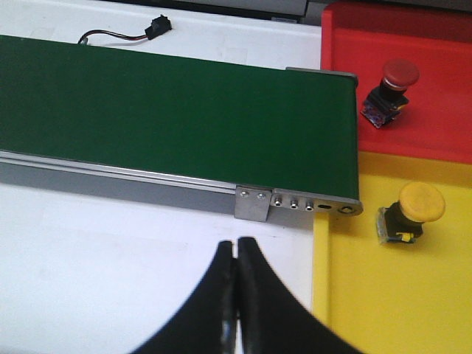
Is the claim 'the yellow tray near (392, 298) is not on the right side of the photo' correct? No
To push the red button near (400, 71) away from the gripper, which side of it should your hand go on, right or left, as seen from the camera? Left
